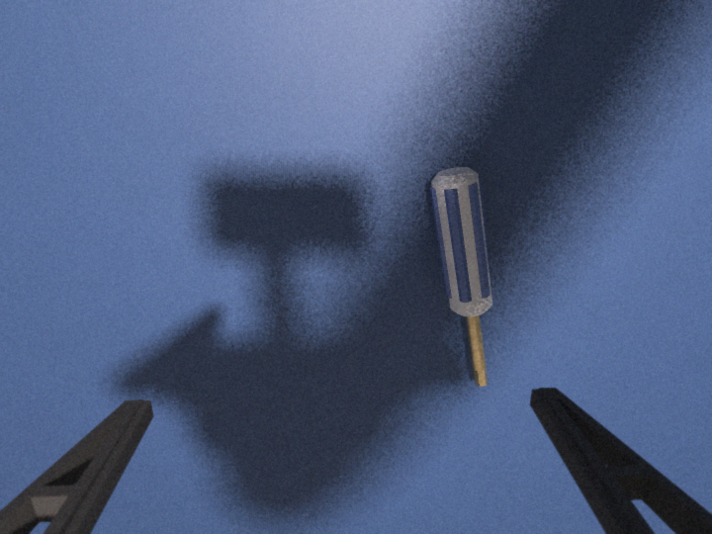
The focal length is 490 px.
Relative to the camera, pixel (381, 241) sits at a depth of 23.8 centimeters.
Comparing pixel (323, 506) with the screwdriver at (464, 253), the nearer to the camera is the screwdriver at (464, 253).
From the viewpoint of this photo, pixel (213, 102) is 21.3 centimeters away.
